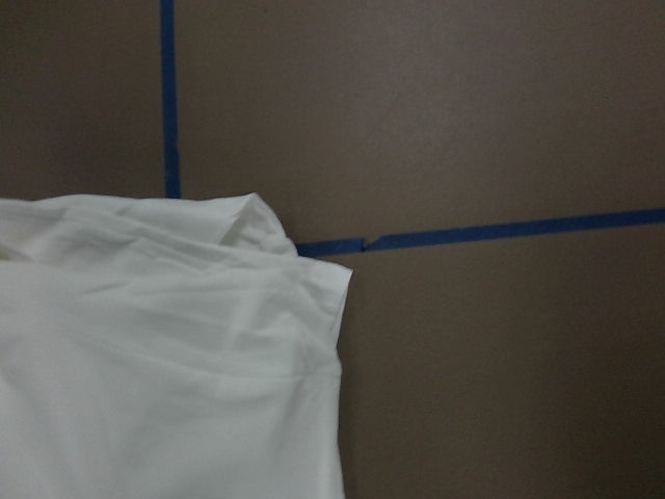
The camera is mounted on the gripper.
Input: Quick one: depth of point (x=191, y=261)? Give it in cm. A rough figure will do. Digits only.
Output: 31
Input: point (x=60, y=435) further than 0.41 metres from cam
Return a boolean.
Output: false
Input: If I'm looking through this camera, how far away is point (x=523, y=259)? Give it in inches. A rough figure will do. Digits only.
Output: 13
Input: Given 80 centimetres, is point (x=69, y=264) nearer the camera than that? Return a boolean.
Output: true
